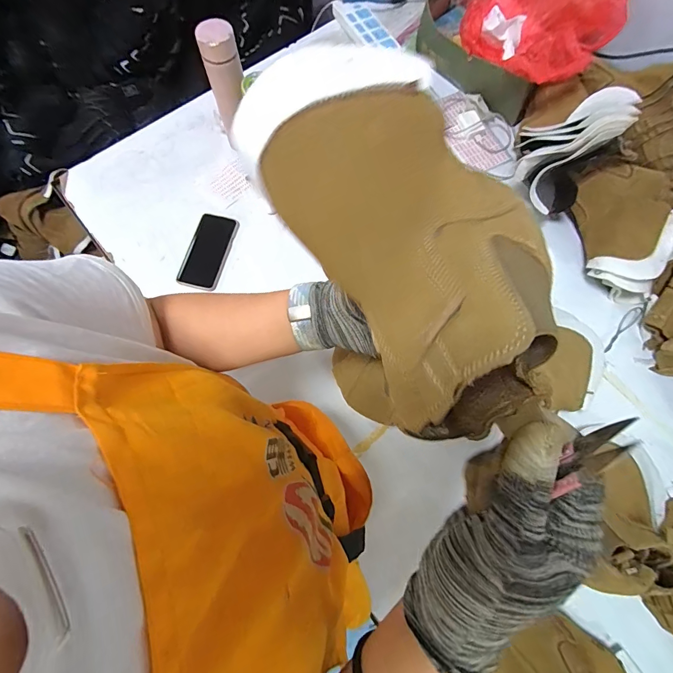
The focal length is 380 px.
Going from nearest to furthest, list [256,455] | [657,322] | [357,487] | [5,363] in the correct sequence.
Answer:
[5,363] → [256,455] → [357,487] → [657,322]

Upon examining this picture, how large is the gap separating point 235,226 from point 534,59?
71.0 centimetres

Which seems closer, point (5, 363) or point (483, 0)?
point (5, 363)

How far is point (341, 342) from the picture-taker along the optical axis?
1.142ft

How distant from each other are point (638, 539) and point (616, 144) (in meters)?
0.645

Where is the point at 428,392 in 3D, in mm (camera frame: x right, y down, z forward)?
(47, 28, 190)

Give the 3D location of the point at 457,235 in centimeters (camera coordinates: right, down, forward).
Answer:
(6.9, -5.7, 21.3)

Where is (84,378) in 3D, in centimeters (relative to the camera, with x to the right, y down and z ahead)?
(-14.5, 2.4, 21.6)

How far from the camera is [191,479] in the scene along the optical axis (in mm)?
239

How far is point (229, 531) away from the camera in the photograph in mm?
241

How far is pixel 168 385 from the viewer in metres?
0.274

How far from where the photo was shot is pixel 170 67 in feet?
4.638

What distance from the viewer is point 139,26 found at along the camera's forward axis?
4.490ft

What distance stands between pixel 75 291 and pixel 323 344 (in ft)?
0.669

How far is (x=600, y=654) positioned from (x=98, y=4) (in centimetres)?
220.9

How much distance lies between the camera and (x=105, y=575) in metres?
0.167

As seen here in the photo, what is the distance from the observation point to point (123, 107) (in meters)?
1.317

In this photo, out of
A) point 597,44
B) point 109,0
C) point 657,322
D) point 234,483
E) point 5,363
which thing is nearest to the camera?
point 5,363

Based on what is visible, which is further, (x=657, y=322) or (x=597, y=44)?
(x=597, y=44)

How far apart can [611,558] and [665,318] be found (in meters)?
0.469

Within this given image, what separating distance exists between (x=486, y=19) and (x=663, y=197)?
0.500 metres

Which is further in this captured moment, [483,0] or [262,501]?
[483,0]

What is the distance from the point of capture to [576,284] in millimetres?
756
